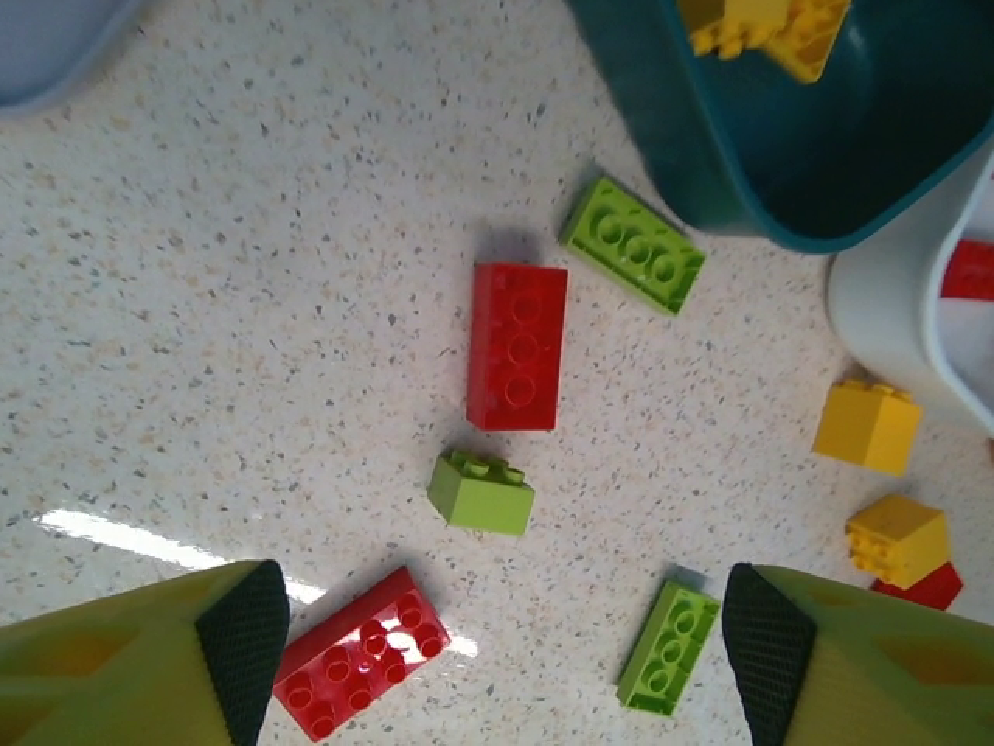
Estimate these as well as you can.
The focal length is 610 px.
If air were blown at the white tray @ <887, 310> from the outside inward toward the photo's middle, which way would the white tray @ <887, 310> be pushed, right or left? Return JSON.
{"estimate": "left"}
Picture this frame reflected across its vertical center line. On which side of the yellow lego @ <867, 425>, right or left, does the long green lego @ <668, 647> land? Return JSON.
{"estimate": "right"}
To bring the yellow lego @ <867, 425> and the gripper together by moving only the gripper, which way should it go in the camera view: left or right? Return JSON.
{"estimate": "right"}
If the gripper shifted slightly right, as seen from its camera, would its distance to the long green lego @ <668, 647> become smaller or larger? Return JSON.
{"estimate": "smaller"}
